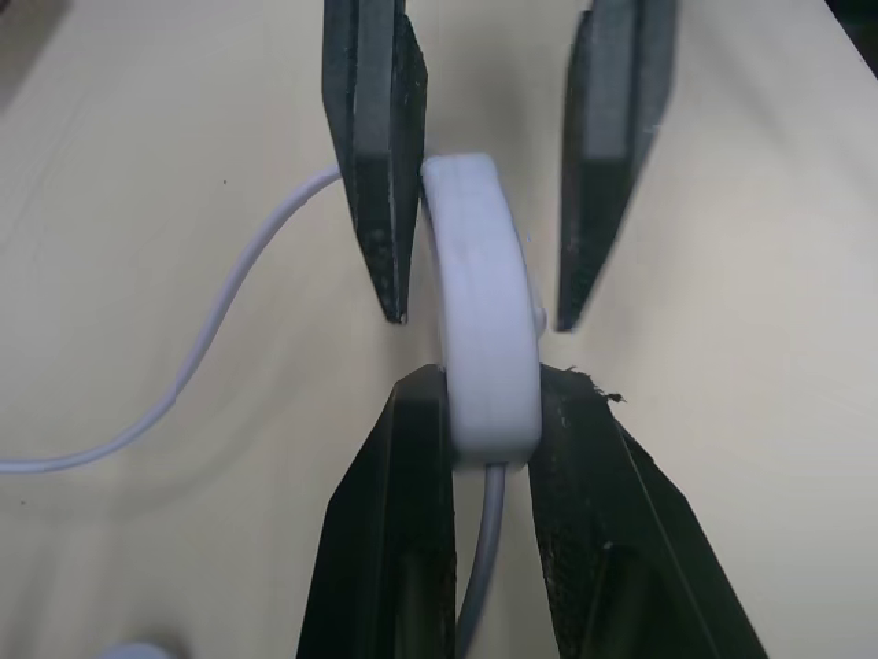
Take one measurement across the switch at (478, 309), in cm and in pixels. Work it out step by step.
Physical span ≈ 1.3 cm
Opposite edges: (440, 314), (533, 303)
Span in the image = √((533 − 440)² + (314 − 303)²) = 94 px
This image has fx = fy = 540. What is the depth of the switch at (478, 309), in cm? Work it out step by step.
Distance = focal length × physical span ÷ span in the image = 540 × 1.3 ÷ 94 = 7.5 cm
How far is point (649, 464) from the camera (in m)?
0.068
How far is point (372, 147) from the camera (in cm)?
8.4
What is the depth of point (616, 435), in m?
0.069
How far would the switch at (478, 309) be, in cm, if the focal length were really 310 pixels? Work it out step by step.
Distance = focal length × physical span ÷ span in the image = 310 × 1.3 ÷ 94 = 4.3 cm
